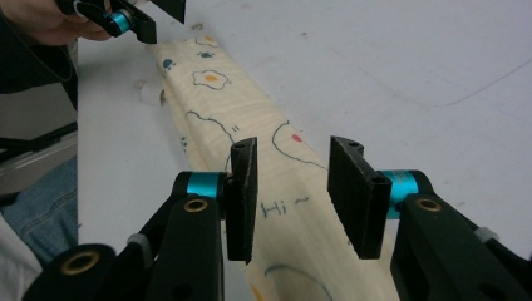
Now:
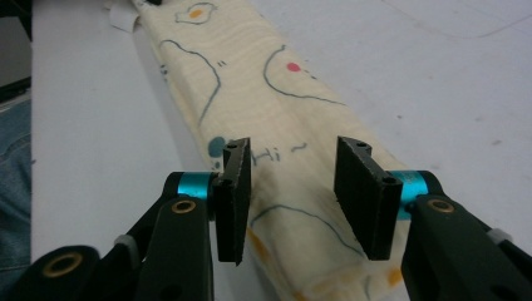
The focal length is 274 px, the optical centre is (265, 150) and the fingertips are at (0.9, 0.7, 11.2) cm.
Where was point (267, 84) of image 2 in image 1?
[276, 148]
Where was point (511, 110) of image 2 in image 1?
[474, 173]
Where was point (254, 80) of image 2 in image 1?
[264, 144]
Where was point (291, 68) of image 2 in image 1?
[295, 138]
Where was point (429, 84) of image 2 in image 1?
[405, 150]
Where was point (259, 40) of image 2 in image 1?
[267, 113]
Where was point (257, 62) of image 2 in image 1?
[267, 130]
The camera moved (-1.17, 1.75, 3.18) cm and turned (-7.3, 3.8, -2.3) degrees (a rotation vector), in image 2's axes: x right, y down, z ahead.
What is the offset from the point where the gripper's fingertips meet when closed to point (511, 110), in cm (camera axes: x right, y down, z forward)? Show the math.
Match in image 1: (474, 173)
Lens distortion: small
Without the rotation = (474, 173) rotated by (7.3, -3.8, 2.3) degrees = (445, 145)
Parallax in x = 445 - 511 = -66 px
Pixels from centre = 445 - 265 = 180 px
Depth = (focal length · move right - pixels from centre · move ahead) / parallax = (274 · (-1.17) - 180 · 3.18) / (-66) = (-320.58 - 572.4) / (-66) = -892.98 / (-66) = 13.5 cm
Right of the camera = (x - centre x) · depth / focal length = (511 - 265) · 13.5 / 274 = 12.1 cm
Down from the camera = (y - centre y) · depth / focal length = (110 - 150) · 13.5 / 274 = -2.0 cm
Offset = (right, down, depth) - fingertips = (12.1, -2.0, 13.5) - (0.9, 0.7, 11.2) = (11.2, -2.7, 2.3) cm
Between the fingers? no
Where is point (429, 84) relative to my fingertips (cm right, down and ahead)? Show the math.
Match in image 1: (405, 150)
Lens distortion: small
Without the rotation = (405, 150) rotated by (7.3, -3.8, 2.3) degrees = (384, 121)
Parallax in x = 384 - 429 = -45 px
Pixels from centre = 384 - 265 = 119 px
Depth = (focal length · move right - pixels from centre · move ahead) / parallax = (274 · (-1.17) - 119 · 3.18) / (-45) = (-320.58 - 378.42) / (-45) = -699 / (-45) = 15.5 cm
Right of the camera = (x - centre x) · depth / focal length = (429 - 265) · 15.5 / 274 = 9.3 cm
Down from the camera = (y - centre y) · depth / focal length = (84 - 150) · 15.5 / 274 = -3.7 cm
Offset = (right, down, depth) - fingertips = (9.3, -3.7, 15.5) - (0.9, 0.7, 11.2) = (8.4, -4.4, 4.3) cm
Between the fingers? no
